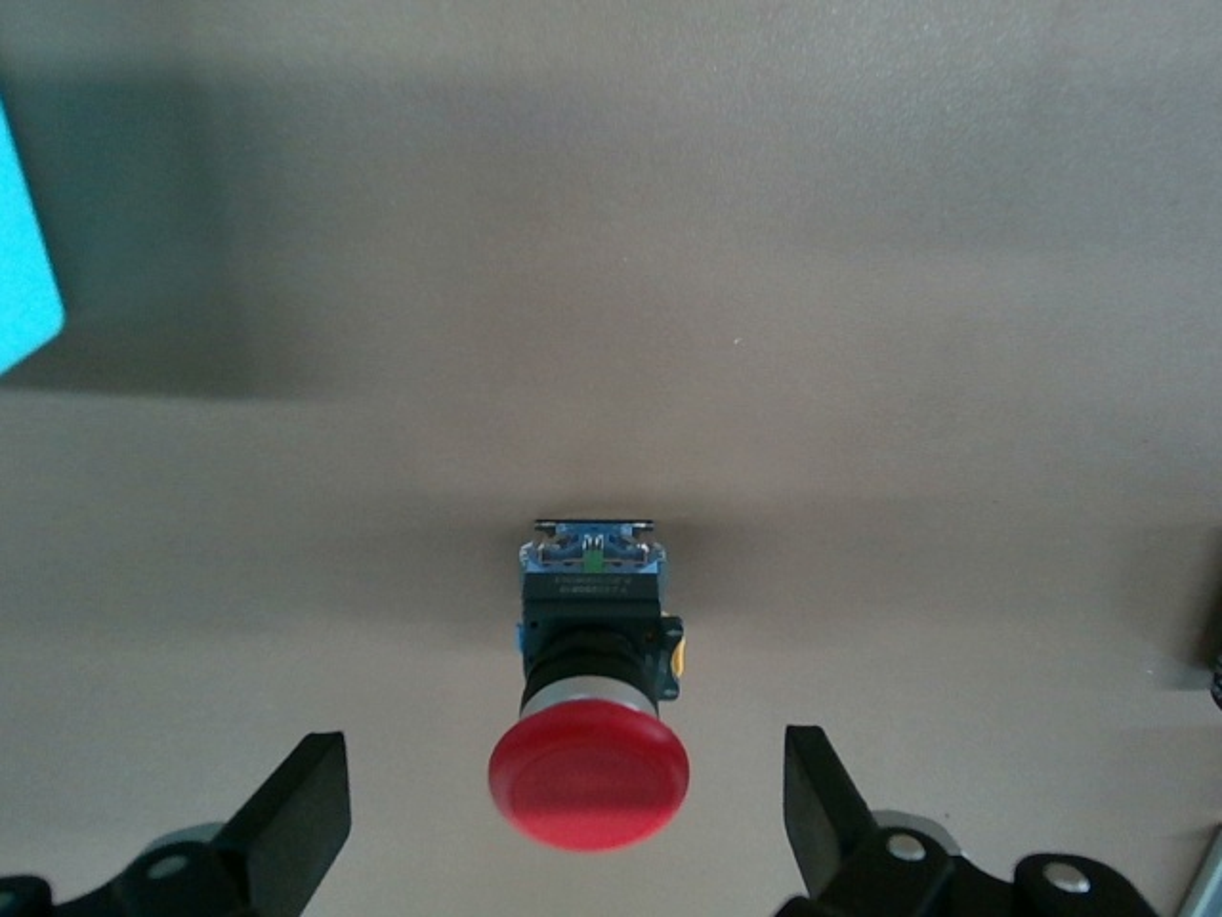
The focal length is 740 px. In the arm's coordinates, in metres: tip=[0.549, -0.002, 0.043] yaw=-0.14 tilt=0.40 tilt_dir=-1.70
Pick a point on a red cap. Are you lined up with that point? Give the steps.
Red cap: at (587, 780)
Going straight down, the gripper lands at: (570, 746)
Gap right in the image ≈ 0.003 m
Gap up in the image ≈ 0.005 m (as if seen from straight overhead; perspective puts the point's pixel below the landing spot)
Image right, in the arm's axes = (cos(yaw), sin(yaw)) = (cos(-0.14), sin(-0.14)) = (0.990, -0.140)
Image up, in the arm's axes = (-sin(yaw), cos(yaw)) = (0.140, 0.990)
Move = gap right * image right + gap up * image up = 0.003 * (0.990, -0.140) + 0.005 * (0.140, 0.990) = (0.004, 0.005) m
New position = tip + move = (0.549, -0.002) + (0.004, 0.005) = (0.553, 0.003) m
Distance to move = sqrt(0.004^2 + 0.005^2) = 0.006 m
Lined up (within 0.02 m)? 0.006 < 0.02, so yes
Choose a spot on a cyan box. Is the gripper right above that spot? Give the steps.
Cyan box: at (21, 268)
Going straight down, the gripper lands at: (570, 746)
Gap right in the image ≈ -0.112 m
Gap up in the image ≈ 0.098 m
Image right, in the arm's axes = (cos(yaw), sin(yaw)) = (cos(-0.14), sin(-0.14)) = (0.990, -0.140)
Image up, in the arm's axes = (-sin(yaw), cos(yaw)) = (0.140, 0.990)
Move = gap right * image right + gap up * image up = -0.112 * (0.990, -0.140) + 0.098 * (0.140, 0.990) = (-0.097, 0.113) m
New position = tip + move = (0.549, -0.002) + (-0.097, 0.113) = (0.452, 0.111) m
Distance to move = sqrt((-0.097)^2 + 0.113^2) = 0.149 m
Lined up (within 0.02 m)? 0.149 >= 0.02, so no
